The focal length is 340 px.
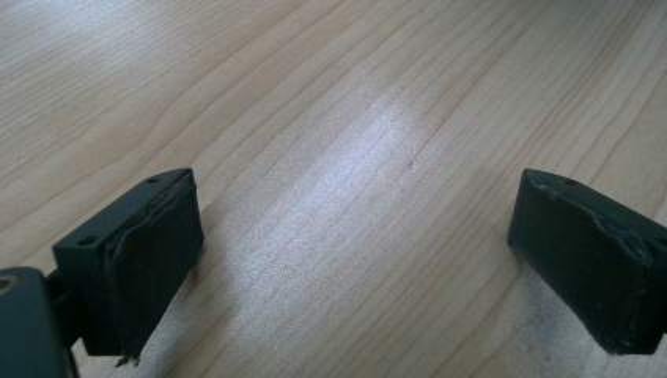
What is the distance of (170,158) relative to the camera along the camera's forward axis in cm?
11.0

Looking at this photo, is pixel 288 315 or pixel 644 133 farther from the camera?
pixel 644 133

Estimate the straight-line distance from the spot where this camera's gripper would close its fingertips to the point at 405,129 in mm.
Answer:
27

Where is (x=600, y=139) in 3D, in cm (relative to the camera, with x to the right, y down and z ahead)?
(9.2, -1.7, 11.7)

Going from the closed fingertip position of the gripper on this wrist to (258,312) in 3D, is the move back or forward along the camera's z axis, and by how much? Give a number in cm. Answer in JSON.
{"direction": "back", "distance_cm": 1.9}

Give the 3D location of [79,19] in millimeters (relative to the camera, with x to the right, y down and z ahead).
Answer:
(-100, -67, 134)

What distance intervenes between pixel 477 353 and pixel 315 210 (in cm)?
5.9

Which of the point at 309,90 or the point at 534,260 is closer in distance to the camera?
the point at 534,260

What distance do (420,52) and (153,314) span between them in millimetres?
121

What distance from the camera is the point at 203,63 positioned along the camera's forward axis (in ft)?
0.414

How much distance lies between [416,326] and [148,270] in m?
0.067

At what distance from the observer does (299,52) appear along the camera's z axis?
0.129m

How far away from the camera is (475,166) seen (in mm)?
112

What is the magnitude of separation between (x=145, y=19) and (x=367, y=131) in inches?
3.94

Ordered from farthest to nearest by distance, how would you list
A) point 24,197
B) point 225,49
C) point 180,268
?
point 225,49, point 24,197, point 180,268

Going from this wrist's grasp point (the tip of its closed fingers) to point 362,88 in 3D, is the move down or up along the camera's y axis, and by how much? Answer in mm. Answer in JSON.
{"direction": "up", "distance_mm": 38}

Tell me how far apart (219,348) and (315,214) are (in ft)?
0.146

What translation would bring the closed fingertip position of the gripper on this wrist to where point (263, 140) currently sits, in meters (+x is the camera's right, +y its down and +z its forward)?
(-0.033, -0.018, 0.002)

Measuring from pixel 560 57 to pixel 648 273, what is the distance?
10.6 cm

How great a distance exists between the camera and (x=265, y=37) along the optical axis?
0.132 metres

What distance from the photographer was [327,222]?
0.103 m

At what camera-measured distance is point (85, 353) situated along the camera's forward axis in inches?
3.16

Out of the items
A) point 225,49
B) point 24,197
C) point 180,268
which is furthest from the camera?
point 225,49

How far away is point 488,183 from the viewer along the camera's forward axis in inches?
4.30

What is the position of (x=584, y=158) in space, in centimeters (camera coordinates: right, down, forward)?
(8.4, -1.0, 11.4)

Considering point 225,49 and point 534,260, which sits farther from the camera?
point 225,49

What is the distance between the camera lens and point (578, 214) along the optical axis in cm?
6.7
